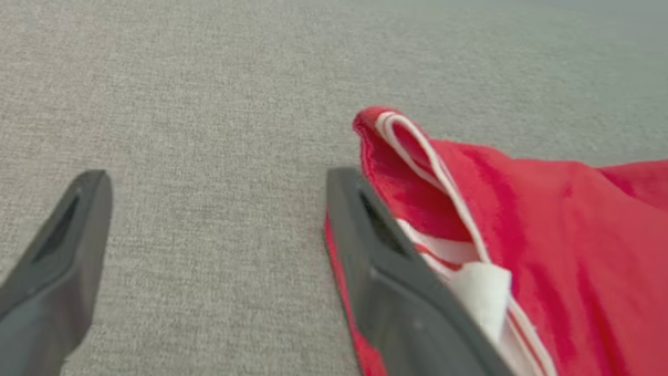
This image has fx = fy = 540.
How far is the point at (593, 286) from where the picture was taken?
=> 7.0 inches.
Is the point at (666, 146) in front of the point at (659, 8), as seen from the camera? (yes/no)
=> Yes.
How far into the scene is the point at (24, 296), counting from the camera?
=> 2.7 inches.
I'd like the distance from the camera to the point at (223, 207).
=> 7.7 inches.
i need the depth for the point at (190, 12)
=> 11.5 inches.
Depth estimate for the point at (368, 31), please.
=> 12.4 inches.
